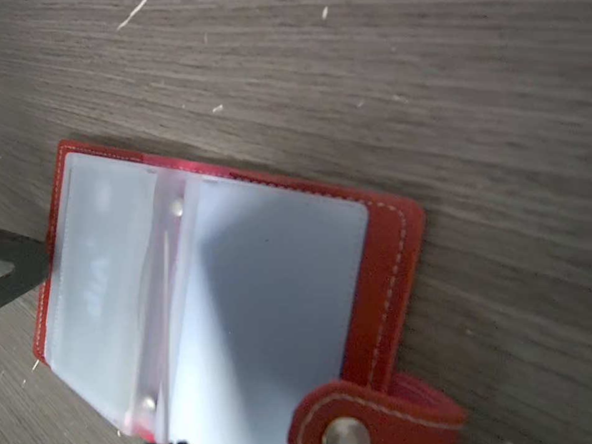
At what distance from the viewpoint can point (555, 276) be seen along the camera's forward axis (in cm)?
10.7

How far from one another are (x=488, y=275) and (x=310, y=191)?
1.81 inches

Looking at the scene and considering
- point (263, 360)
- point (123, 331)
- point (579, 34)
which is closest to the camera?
point (579, 34)

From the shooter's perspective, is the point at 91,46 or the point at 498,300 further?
the point at 91,46

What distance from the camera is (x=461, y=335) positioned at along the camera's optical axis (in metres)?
0.115

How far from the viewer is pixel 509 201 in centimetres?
11.0

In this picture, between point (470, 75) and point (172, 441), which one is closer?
point (470, 75)

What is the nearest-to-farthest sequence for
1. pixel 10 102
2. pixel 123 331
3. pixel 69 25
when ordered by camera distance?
1. pixel 123 331
2. pixel 69 25
3. pixel 10 102

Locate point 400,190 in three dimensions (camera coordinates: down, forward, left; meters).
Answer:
(-0.008, 0.120, -0.025)

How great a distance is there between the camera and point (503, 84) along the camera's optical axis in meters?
0.110

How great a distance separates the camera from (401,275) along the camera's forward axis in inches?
4.58

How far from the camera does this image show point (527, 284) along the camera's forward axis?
109 millimetres

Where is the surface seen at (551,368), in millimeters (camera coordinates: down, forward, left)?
(29, 108, -52)

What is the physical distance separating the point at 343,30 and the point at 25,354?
21.5 cm

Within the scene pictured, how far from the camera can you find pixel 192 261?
0.463 ft

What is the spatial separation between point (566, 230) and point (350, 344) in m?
0.052

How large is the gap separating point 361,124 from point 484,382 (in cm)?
6.6

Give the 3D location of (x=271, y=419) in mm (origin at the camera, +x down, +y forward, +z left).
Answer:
(56, 132, 9)

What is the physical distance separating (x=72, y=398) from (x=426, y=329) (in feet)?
0.546

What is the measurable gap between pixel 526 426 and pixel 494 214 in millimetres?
44

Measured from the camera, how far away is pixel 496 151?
111mm

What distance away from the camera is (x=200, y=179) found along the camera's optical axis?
0.455 ft

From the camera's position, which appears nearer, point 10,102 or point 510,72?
point 510,72
